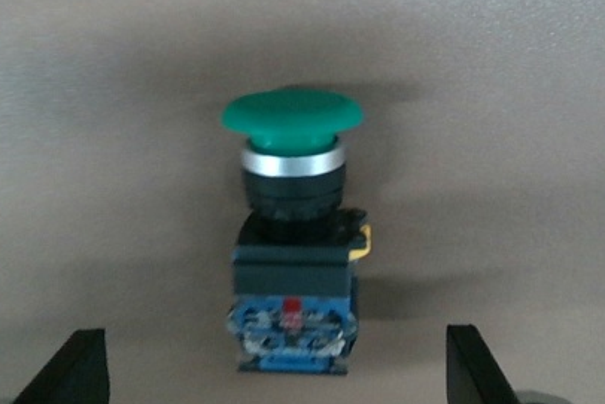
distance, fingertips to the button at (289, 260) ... 1.0 inches
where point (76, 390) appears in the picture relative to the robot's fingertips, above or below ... below
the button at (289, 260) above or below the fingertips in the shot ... above
